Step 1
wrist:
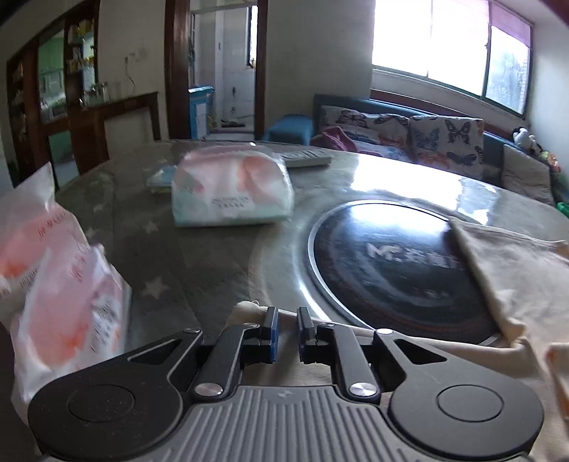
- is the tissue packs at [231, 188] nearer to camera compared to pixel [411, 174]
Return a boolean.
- True
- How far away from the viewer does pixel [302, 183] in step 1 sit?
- Close to 36.9 cm.
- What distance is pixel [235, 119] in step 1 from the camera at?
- It's 370.8 cm away.
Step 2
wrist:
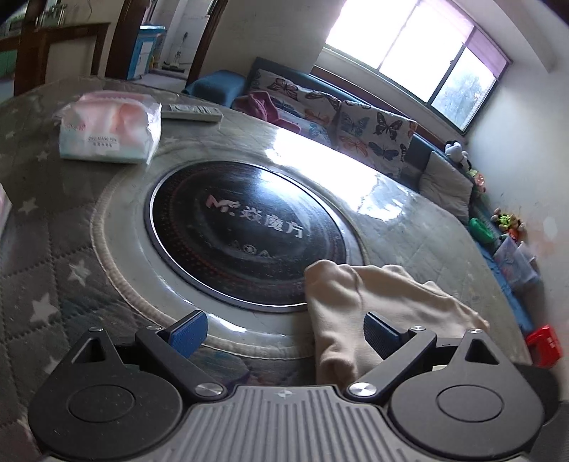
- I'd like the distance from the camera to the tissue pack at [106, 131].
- The depth is 20.7 cm.
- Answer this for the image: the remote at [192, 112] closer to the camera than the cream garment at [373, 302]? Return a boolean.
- False
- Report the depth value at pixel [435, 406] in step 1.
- Looks like 4.8 cm.
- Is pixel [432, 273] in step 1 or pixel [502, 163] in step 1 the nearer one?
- Pixel [432, 273] in step 1, I think.
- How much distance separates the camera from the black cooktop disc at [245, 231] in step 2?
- Roughly 26.0 cm.
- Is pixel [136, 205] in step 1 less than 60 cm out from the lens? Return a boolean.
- True
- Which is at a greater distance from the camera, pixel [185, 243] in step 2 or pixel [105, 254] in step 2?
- Pixel [185, 243] in step 2.
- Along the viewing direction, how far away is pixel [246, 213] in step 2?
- Estimated at 28.1 cm.
